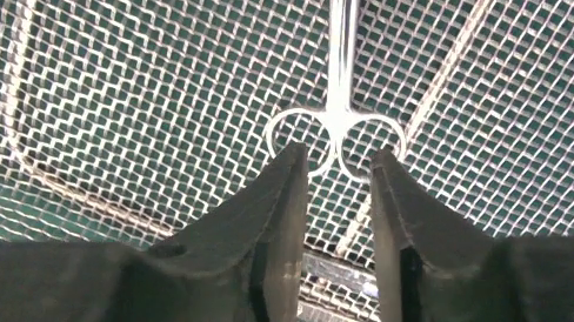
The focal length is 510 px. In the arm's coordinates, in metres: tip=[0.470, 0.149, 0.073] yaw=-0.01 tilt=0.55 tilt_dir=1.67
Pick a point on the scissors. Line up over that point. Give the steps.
Scissors: pixel (340, 118)
Spot straight below the gripper: (346, 101)
Gap right in the image ≈ -0.003 m
Gap up in the image ≈ -0.007 m
Image right, in the arm's axes = (cos(yaw), sin(yaw)) = (cos(-0.01), sin(-0.01)) = (1.000, -0.010)
Image up, in the arm's axes = (-sin(yaw), cos(yaw)) = (0.010, 1.000)
Move = gap right × image right + gap up × image up = -0.003 × (1.000, -0.010) + (-0.007) × (0.010, 1.000) = (-0.003, -0.007) m
Target = tip + move = (0.470, 0.149) + (-0.003, -0.007) = (0.467, 0.142) m
Length of the move = √((-0.003)² + (-0.007)²) = 0.008 m
Lined up to begin with (within 0.02 m)? 0.008 < 0.02, so yes
